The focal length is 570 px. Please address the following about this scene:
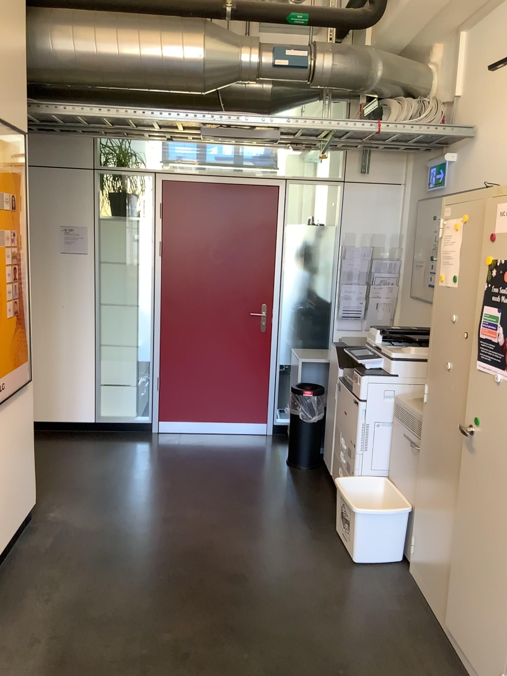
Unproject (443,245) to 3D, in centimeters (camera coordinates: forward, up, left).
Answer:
(242, 36, -82)

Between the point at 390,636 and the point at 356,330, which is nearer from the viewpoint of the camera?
the point at 390,636

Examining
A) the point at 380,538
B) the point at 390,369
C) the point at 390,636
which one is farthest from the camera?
the point at 390,369

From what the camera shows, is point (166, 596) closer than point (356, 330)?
Yes

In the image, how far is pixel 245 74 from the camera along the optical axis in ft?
11.0

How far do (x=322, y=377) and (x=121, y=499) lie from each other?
5.86 ft

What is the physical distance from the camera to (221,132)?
11.6ft

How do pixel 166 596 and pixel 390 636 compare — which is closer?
pixel 390 636

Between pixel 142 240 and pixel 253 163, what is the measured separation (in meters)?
1.10

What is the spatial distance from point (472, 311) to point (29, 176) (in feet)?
11.7

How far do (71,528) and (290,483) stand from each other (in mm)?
1490

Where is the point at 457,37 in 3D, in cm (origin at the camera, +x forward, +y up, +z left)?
(370, 192, -134)

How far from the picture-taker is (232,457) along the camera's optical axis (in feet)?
14.3

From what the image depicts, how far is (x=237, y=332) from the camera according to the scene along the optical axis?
475cm

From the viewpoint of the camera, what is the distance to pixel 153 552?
297cm

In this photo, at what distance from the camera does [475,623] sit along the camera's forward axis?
2148 millimetres

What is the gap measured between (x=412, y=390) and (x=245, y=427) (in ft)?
7.00

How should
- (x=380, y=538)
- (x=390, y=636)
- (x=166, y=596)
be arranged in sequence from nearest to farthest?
(x=390, y=636) < (x=166, y=596) < (x=380, y=538)

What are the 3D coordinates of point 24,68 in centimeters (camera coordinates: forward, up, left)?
(284, 131, 115)

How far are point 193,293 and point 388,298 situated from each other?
162 centimetres

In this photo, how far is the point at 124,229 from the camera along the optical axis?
4672mm

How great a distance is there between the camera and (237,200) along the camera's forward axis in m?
4.57

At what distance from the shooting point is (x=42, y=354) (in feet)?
15.4
